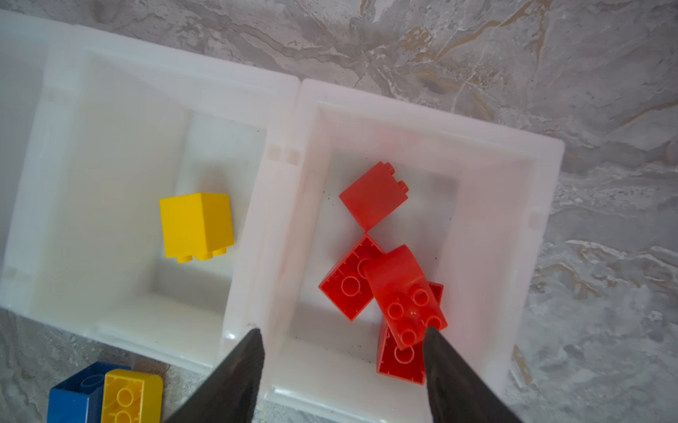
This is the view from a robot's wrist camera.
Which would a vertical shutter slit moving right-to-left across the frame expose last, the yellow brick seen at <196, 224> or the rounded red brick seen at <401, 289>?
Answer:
The yellow brick.
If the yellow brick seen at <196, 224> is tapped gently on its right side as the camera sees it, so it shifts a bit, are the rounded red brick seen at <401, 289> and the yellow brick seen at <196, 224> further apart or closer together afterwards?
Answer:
Further apart.
